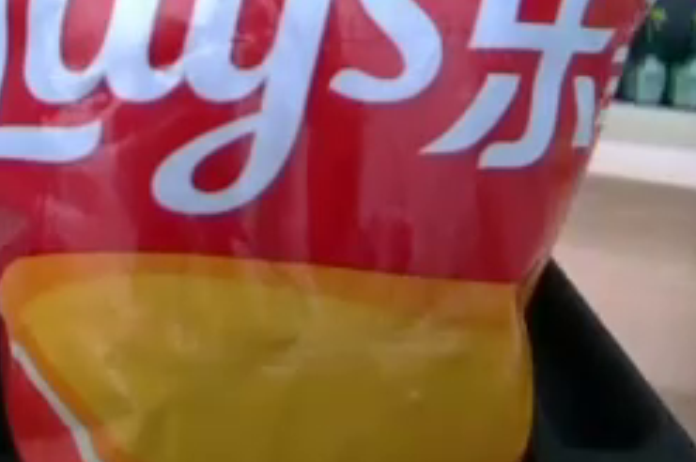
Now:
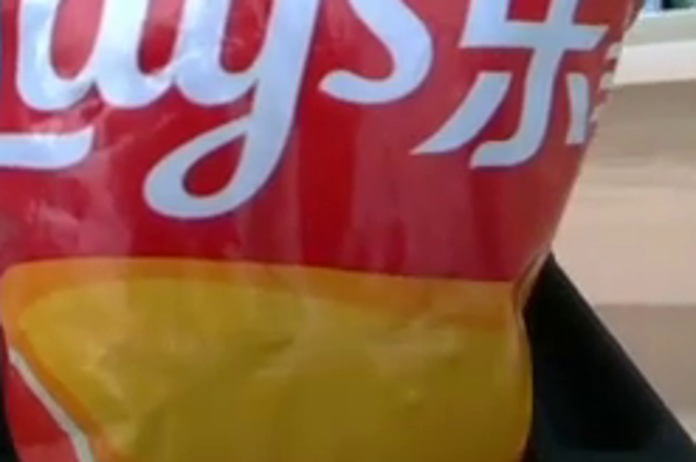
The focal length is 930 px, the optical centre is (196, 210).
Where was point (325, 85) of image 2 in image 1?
moved
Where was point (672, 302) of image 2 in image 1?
hidden
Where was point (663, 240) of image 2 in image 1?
hidden
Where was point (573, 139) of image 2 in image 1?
on the gripper
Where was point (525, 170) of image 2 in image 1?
on the gripper
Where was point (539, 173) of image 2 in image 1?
on the gripper
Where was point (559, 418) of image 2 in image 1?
on the gripper
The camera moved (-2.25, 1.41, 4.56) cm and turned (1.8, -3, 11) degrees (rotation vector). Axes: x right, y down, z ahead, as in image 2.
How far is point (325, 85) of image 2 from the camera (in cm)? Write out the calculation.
Same point in image 1: it moved, so can't triangulate
Depth ≈ 6.5 cm
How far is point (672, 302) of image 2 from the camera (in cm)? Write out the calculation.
Same point in image 1: hidden, so can't triangulate
Depth ≈ 46.3 cm
